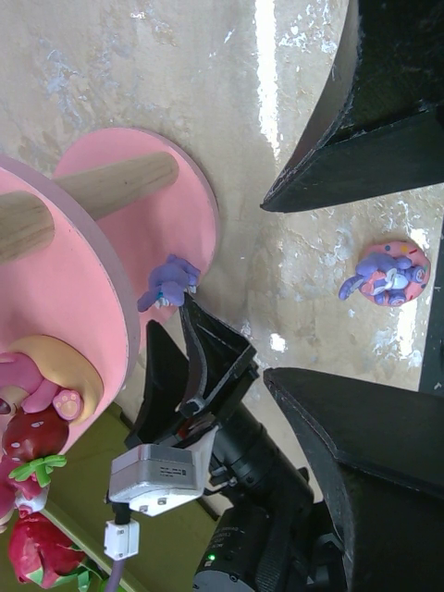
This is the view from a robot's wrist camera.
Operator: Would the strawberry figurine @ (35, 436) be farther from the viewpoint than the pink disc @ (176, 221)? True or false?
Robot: False.
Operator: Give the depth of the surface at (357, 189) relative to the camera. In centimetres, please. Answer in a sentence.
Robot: Along the camera's viewing axis, the surface at (357, 189) is 11.5 cm out.
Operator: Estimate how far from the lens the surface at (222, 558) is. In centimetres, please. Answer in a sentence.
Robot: The image puts the surface at (222, 558) at a depth of 22.8 cm.
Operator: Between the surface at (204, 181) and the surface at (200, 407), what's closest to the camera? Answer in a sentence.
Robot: Looking at the surface at (204, 181) and the surface at (200, 407), what sits nearer the lens is the surface at (200, 407).
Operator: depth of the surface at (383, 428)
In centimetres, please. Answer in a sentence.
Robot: The camera's distance to the surface at (383, 428) comes out to 8.5 cm.
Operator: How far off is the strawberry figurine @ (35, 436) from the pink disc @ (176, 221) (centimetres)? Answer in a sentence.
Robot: Going straight from the pink disc @ (176, 221) to the strawberry figurine @ (35, 436) covers 21.7 cm.
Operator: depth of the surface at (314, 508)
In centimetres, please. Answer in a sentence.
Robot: The camera sees the surface at (314, 508) at a depth of 30.0 cm.
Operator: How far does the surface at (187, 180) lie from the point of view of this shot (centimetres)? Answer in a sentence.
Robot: From where the picture was taken, the surface at (187, 180) is about 32.0 cm away.
